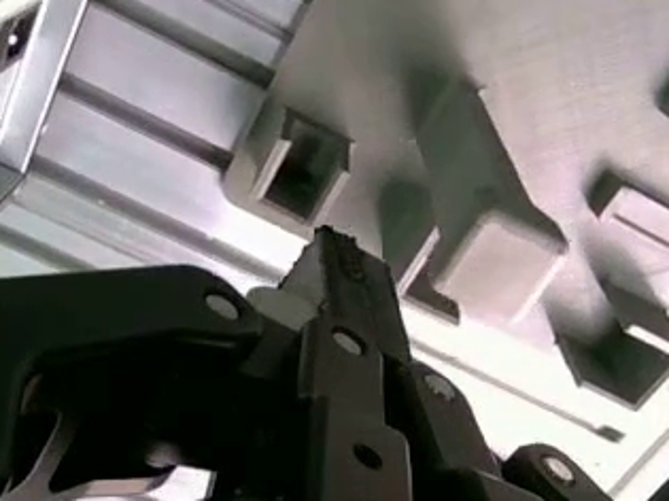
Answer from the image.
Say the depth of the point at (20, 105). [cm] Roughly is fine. That's 34 cm.
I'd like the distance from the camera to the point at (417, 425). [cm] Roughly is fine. That's 12 cm.
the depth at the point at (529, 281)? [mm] Roughly 228 mm.
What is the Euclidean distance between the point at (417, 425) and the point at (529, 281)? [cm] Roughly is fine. ~12 cm
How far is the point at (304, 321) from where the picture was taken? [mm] 138 mm or so.
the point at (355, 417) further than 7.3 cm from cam yes
